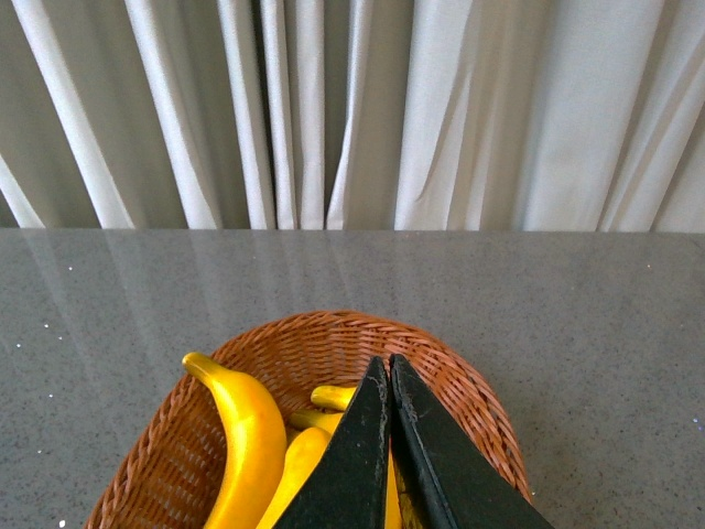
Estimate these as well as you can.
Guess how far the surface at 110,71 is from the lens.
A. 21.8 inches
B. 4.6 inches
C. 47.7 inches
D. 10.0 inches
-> A.
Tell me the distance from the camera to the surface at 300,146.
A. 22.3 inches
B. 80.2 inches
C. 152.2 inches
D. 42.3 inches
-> A.
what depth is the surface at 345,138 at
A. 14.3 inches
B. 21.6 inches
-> B.
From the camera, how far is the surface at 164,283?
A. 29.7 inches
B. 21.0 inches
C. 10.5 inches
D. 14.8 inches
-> B.
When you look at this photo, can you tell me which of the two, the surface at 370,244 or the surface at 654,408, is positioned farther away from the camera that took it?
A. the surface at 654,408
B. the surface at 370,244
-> B.
